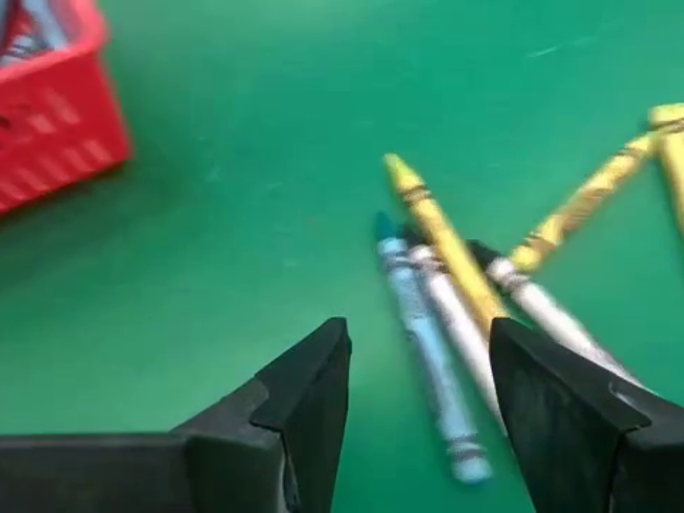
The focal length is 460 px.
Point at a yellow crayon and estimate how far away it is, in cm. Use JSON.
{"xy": [552, 232], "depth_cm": 17.3}
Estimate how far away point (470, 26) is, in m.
0.22
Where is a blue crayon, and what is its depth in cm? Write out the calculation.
Location: (422, 328)
Endpoints: (380, 214), (475, 481)
Span in the image = √((475 − 380)² + (481 − 214)²) = 283 px
Actual span ≈ 9.5 cm
Depth = focal length × actual span ÷ span in the image = 460 × 9.5 ÷ 283 = 15.4 cm
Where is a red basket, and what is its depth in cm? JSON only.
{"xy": [39, 104], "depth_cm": 12.6}
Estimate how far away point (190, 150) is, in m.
0.18
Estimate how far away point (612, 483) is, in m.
0.06
